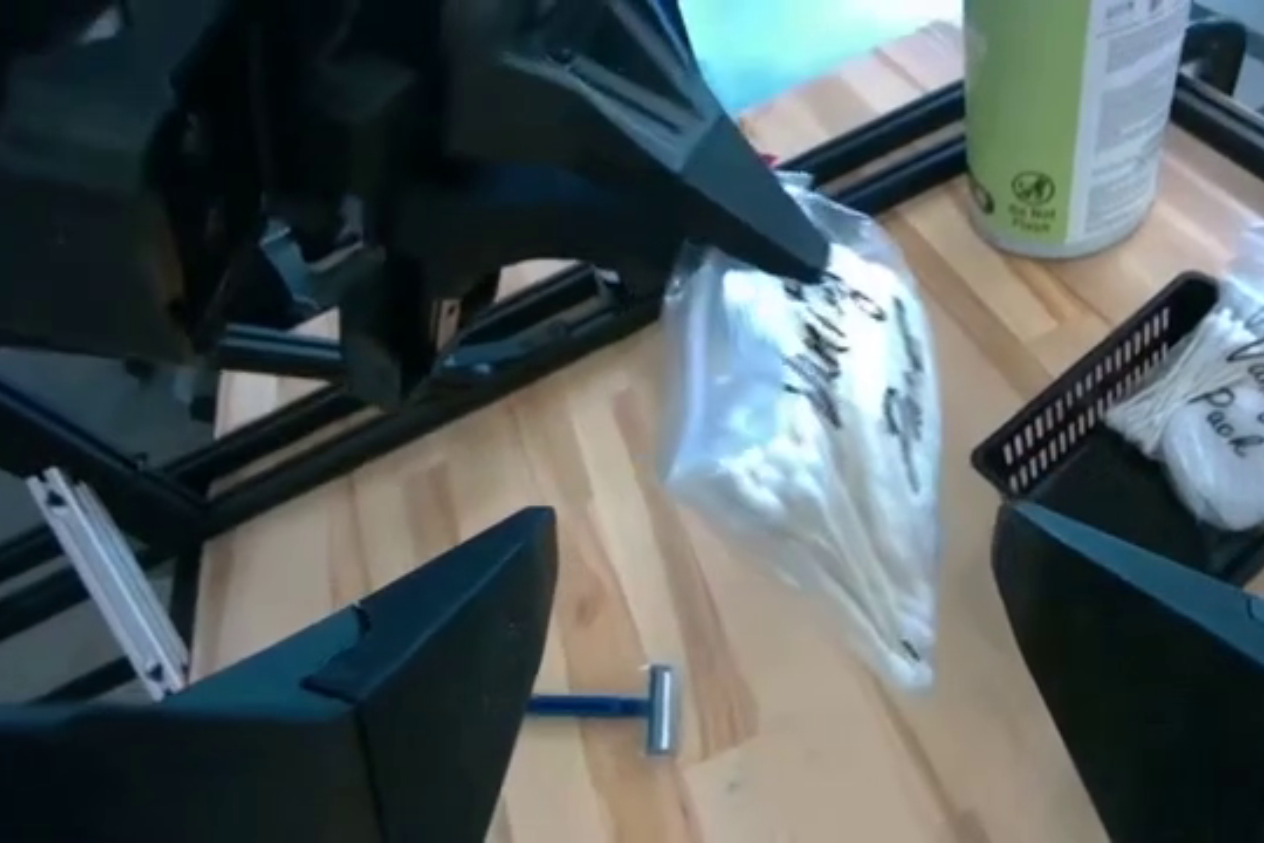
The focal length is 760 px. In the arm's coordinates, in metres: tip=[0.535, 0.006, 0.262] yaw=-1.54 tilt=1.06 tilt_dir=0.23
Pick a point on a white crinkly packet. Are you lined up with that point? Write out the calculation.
White crinkly packet: at (822, 446)
Spot straight below the gripper: (844, 636)
Gap right in the image ≈ 0.004 m
Gap up in the image ≈ 0.023 m
Image right, in the arm's axes = (cos(yaw), sin(yaw)) = (cos(-1.54), sin(-1.54)) = (0.031, -1.000)
Image up, in the arm's axes = (-sin(yaw), cos(yaw)) = (1.000, 0.031)
Move = gap right × image right + gap up × image up = 0.004 × (0.031, -1.000) + 0.023 × (1.000, 0.031) = (0.023, -0.003) m
Target = tip + move = (0.535, 0.006) + (0.023, -0.003) = (0.558, 0.003) m
Length of the move = √(0.023² + (-0.003)²) = 0.023 m
Lined up (within 0.02 m)? 0.023 ≥ 0.02, so no
